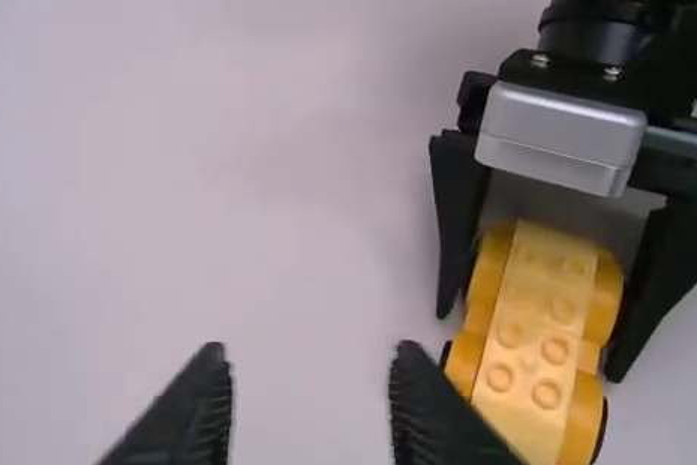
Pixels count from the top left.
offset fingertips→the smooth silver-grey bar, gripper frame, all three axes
right by 3.0 in, then up by 0.1 in, then forward by 3.4 in
